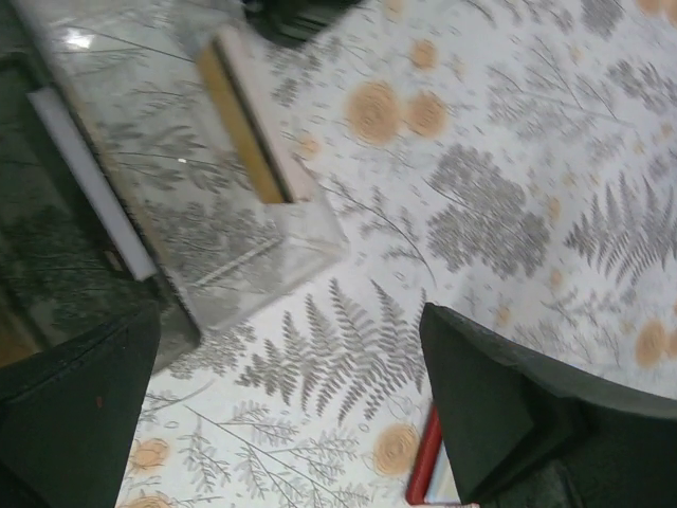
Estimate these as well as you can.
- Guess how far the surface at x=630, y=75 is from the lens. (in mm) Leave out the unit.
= 405
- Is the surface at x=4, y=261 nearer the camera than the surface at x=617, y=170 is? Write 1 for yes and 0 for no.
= 1
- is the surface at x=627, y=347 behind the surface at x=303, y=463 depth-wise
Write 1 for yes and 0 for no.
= 1
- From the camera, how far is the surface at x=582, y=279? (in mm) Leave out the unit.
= 405
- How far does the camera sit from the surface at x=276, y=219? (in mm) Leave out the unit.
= 274
